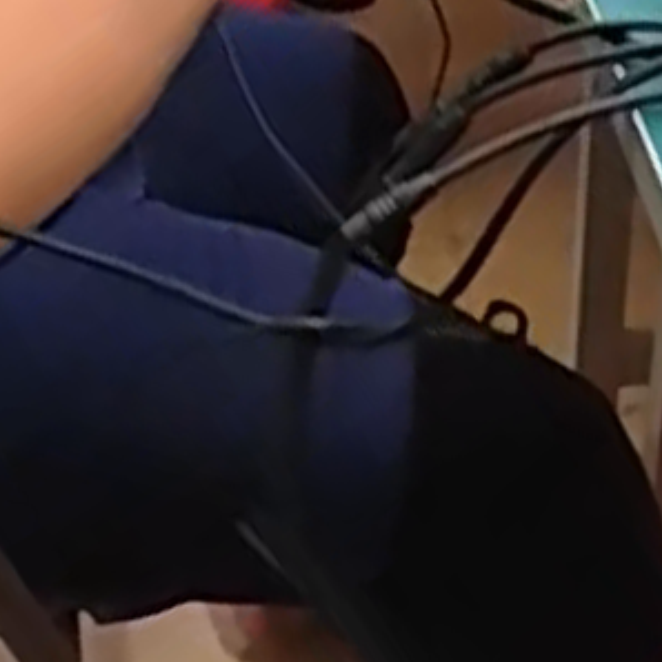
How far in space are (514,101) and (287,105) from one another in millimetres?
715

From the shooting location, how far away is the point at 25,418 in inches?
33.42

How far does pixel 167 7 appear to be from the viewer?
0.683 m

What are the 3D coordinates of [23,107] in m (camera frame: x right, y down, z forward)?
(-0.121, -0.088, 0.678)

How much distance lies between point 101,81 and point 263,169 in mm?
329

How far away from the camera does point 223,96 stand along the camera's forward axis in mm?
949

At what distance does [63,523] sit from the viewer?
858 mm

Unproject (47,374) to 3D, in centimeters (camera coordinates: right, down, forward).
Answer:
(-13.8, 2.1, 83.0)

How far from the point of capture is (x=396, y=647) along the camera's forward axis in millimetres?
881

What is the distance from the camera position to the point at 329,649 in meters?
1.403

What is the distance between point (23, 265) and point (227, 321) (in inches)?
5.51

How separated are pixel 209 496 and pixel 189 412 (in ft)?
0.171

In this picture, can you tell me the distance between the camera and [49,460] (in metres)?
0.853

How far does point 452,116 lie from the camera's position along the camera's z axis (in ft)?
1.949

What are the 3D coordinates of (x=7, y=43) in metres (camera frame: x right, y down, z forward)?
(-0.122, -0.109, 0.653)

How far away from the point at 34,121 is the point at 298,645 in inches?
31.82

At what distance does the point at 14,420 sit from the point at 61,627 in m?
0.121

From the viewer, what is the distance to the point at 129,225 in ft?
3.286
